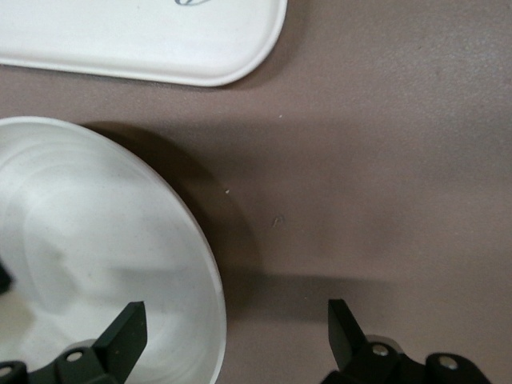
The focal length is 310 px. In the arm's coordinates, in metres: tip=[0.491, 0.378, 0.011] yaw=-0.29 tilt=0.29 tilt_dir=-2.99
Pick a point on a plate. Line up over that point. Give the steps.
Plate: pixel (96, 241)
Spot straight below the gripper: (237, 305)
Gap right in the image ≈ -0.095 m
Gap up in the image ≈ 0.024 m
Image right, in the arm's axes = (cos(yaw), sin(yaw)) = (cos(-0.29), sin(-0.29)) = (0.958, -0.286)
Image up, in the arm's axes = (-sin(yaw), cos(yaw)) = (0.286, 0.958)
Move = gap right × image right + gap up × image up = -0.095 × (0.958, -0.286) + 0.024 × (0.286, 0.958) = (-0.084, 0.050) m
Goal = tip + move = (0.491, 0.378) + (-0.084, 0.050) = (0.407, 0.428) m
Distance to move = √((-0.084)² + 0.050²) = 0.098 m
Lined up already (within 0.02 m)? 0.098 ≥ 0.02, so no
